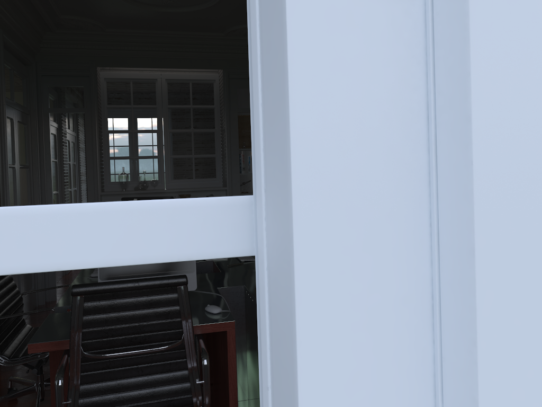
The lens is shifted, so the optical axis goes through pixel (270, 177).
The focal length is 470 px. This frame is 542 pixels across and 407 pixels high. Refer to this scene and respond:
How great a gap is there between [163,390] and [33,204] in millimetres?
3888

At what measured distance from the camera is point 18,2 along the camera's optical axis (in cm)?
417

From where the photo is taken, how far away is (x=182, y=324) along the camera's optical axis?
1842 mm

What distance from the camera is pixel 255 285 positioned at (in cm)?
277

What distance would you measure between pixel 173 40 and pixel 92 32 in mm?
885

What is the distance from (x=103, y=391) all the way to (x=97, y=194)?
3.87m

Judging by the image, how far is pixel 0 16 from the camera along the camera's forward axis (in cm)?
397

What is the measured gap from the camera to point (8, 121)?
14.4 ft

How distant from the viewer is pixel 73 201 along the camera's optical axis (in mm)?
7672

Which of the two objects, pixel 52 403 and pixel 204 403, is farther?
pixel 52 403

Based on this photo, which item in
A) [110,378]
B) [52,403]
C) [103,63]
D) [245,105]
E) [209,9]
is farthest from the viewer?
[245,105]

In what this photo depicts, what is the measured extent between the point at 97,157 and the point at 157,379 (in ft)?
13.1

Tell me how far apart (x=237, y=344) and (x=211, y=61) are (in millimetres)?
3859

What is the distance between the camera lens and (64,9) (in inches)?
176

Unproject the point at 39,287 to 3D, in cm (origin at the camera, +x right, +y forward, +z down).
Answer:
(-255, 516, 121)

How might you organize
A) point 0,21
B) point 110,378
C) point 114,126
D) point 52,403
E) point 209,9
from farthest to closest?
1. point 114,126
2. point 209,9
3. point 0,21
4. point 52,403
5. point 110,378

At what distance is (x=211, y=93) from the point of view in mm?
6106

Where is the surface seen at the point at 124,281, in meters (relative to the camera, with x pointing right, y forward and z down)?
(-0.55, 1.75, 0.39)

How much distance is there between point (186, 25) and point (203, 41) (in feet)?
1.77

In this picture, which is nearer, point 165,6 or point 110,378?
point 110,378

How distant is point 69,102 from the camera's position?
5394mm

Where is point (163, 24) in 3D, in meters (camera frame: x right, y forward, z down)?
(-1.15, 5.01, -1.63)

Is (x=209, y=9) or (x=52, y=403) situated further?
(x=209, y=9)
